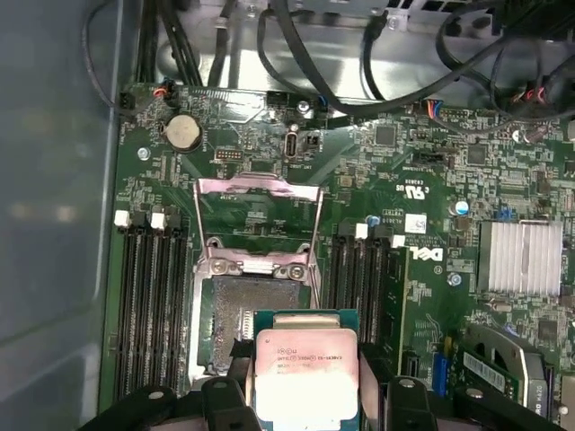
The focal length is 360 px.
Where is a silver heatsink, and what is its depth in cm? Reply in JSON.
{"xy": [519, 255], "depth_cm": 21.2}
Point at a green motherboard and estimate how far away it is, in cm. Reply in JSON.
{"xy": [398, 177], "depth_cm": 22.0}
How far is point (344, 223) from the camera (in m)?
0.21
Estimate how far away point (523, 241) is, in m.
0.21
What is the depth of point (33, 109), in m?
0.14
